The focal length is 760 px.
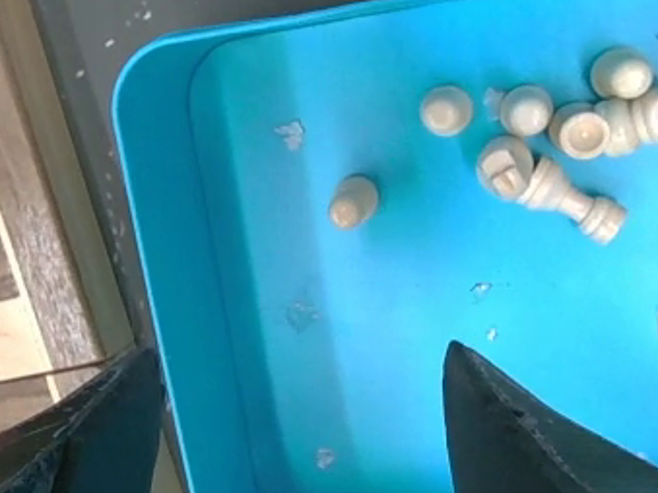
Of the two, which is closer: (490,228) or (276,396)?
(490,228)

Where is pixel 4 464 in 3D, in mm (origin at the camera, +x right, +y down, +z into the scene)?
(-37, 25, 86)

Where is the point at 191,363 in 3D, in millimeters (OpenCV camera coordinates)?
(-44, 37, 240)

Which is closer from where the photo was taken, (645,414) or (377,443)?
(645,414)

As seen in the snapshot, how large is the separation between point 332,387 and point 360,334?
0.075 ft

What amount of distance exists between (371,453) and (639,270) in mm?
113

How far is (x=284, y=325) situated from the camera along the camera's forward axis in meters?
0.273

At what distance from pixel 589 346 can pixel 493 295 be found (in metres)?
0.035

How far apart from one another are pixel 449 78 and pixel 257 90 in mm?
64

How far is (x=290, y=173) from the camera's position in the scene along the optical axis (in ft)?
0.854

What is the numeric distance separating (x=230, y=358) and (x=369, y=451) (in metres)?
0.061

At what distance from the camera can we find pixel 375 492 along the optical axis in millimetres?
280

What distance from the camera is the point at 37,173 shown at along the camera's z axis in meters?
0.255

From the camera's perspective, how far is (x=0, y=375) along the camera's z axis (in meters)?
0.275

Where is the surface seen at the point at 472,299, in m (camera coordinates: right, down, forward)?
(0.048, 0.018, 0.257)

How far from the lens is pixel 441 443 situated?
27.0 cm

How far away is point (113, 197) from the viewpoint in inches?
10.95

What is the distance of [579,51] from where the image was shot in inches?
9.14

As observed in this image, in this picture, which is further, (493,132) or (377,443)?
(377,443)

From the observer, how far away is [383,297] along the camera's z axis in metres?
0.263

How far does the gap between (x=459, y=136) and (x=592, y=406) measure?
101 mm
